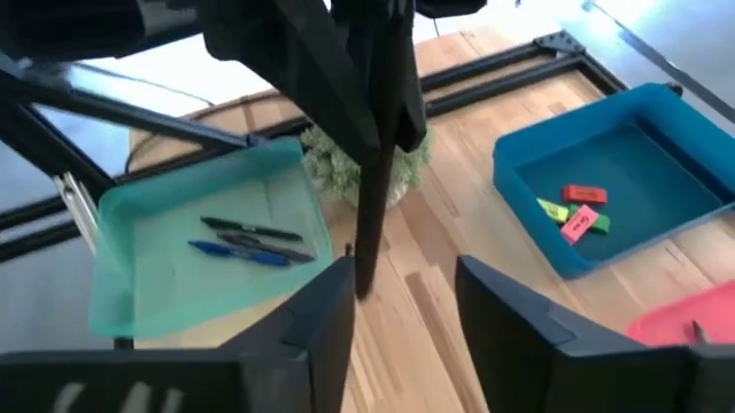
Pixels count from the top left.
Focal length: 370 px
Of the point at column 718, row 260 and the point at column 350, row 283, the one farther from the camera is the point at column 718, row 260.
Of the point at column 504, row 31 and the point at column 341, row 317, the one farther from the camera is the point at column 504, row 31.
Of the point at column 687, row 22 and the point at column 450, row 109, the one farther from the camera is the point at column 687, row 22.
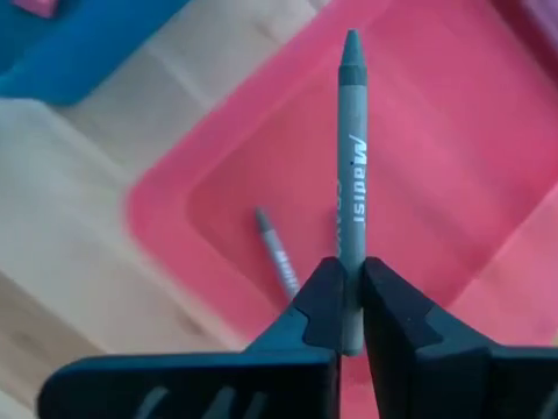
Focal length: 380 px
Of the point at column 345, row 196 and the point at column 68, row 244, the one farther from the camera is the point at column 68, row 244.
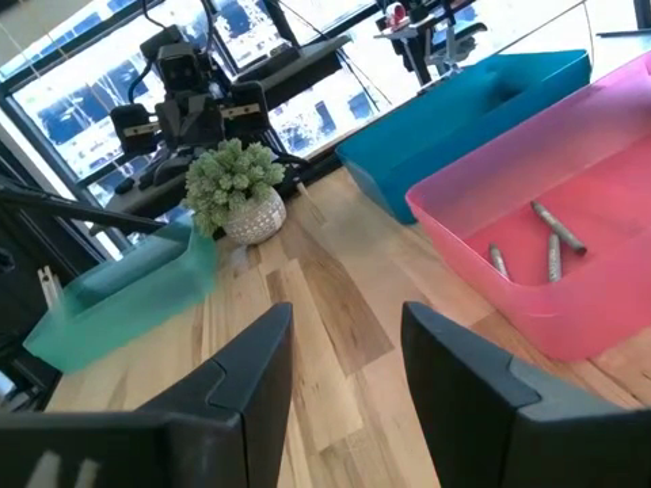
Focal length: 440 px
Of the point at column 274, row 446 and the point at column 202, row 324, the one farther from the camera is the point at column 202, row 324.
